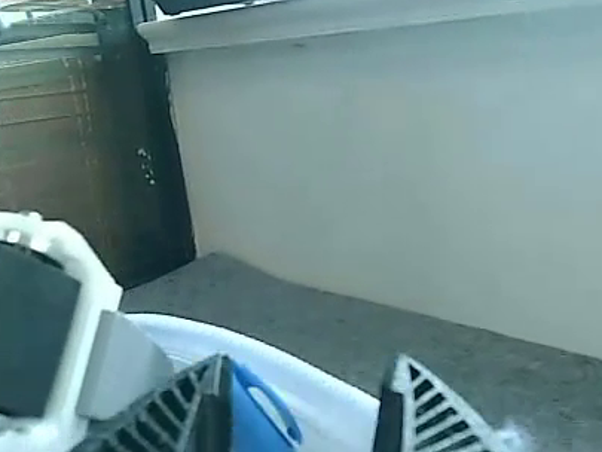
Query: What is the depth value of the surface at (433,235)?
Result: 0.554 m
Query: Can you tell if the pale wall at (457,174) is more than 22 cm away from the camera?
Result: Yes
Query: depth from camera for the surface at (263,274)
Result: 0.707 m
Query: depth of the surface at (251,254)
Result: 0.731 m
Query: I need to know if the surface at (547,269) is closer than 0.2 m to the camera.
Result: No
